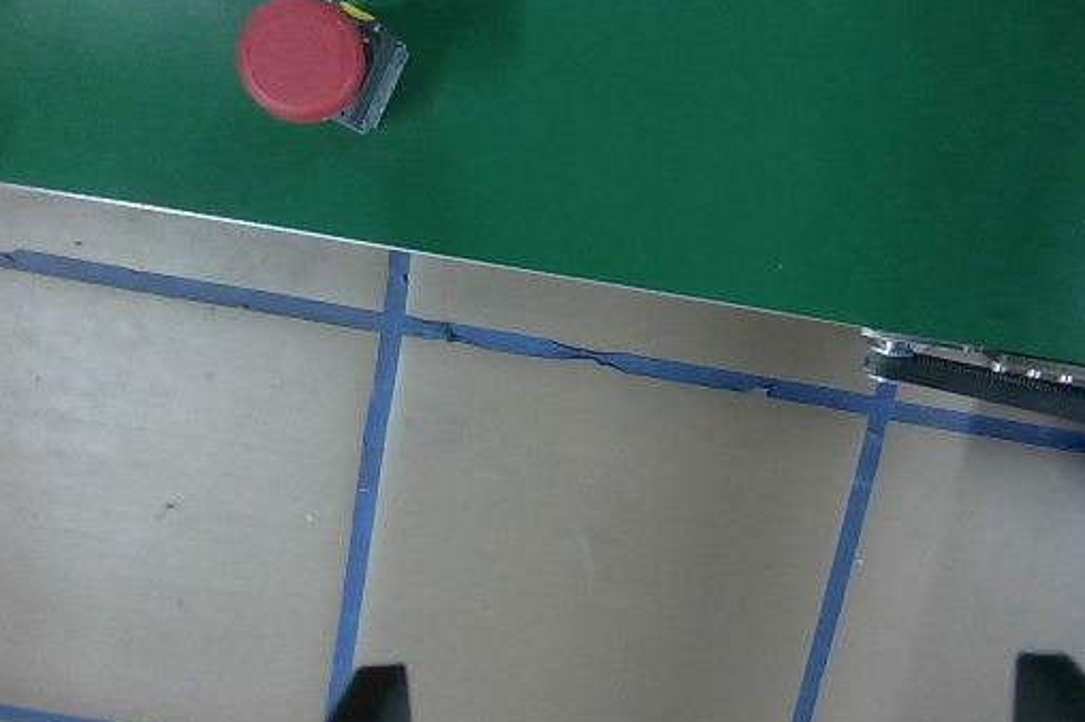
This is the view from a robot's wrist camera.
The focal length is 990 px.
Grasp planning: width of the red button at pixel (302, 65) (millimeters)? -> Around 41 mm.
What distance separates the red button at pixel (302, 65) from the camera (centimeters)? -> Around 32.8 cm.
